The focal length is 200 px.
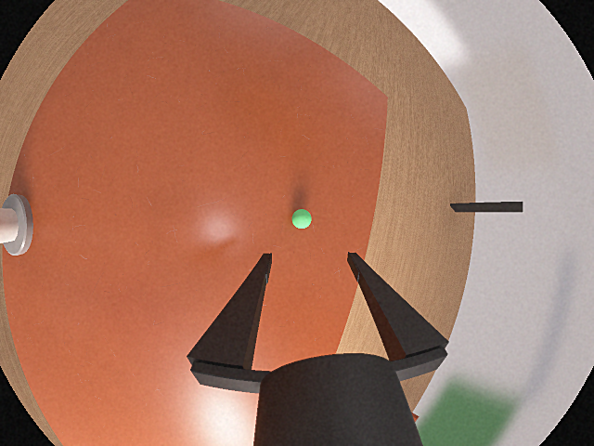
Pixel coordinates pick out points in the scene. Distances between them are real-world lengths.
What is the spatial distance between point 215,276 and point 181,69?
0.315 meters

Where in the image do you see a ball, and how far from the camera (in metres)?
[302,218], 0.284 metres

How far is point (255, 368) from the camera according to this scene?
280mm

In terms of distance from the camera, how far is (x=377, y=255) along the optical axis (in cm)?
157.3

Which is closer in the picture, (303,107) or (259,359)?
(259,359)

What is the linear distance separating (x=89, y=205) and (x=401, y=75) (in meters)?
2.964

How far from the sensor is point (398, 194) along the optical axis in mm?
1707

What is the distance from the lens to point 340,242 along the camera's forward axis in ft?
1.154

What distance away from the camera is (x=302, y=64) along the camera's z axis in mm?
310

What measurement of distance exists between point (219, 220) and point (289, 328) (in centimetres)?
20.5

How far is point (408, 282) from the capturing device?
6.051 feet

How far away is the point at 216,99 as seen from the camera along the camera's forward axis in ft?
0.808

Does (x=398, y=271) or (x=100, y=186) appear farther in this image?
(x=398, y=271)

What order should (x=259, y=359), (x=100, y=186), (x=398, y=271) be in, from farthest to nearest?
(x=398, y=271) > (x=259, y=359) > (x=100, y=186)

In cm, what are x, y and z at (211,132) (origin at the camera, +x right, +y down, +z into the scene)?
(-11.8, -12.5, 24.7)

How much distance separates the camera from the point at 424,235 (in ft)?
6.464

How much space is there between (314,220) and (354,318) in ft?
4.759

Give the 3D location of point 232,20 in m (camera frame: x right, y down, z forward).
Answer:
(-0.123, -0.384, 0.239)
